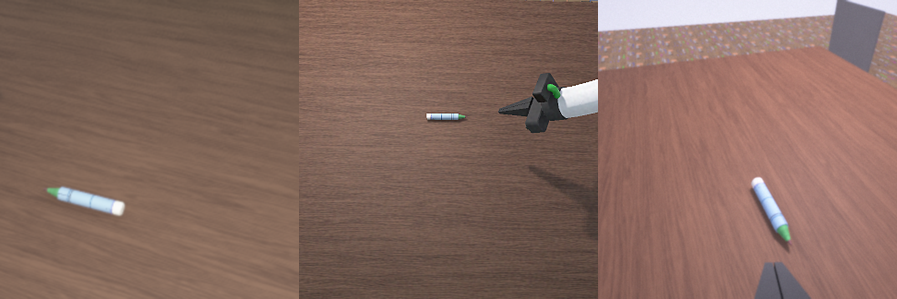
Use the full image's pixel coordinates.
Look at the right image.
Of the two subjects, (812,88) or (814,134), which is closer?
(814,134)

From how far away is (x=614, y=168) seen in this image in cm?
42.0

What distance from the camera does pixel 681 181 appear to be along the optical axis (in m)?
0.393

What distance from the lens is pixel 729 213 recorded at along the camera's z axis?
1.127ft

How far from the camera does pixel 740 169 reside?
0.408 m

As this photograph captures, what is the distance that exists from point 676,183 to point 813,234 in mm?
211

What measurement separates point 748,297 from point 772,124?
32.2 centimetres

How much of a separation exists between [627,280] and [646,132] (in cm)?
28.0

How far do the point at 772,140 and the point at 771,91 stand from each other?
200 millimetres

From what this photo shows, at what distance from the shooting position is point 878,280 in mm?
267

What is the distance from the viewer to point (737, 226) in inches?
12.87

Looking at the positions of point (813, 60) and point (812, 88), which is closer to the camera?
point (812, 88)

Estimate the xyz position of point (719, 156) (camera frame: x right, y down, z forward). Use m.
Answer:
(-0.046, 0.011, 0.437)

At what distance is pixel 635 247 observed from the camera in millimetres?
311

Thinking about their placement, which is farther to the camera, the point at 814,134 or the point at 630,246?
the point at 814,134

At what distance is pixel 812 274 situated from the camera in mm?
276

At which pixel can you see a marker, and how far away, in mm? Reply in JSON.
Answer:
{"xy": [772, 209], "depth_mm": 326}

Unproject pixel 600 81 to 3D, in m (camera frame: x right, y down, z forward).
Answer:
(-0.373, -0.174, 0.678)
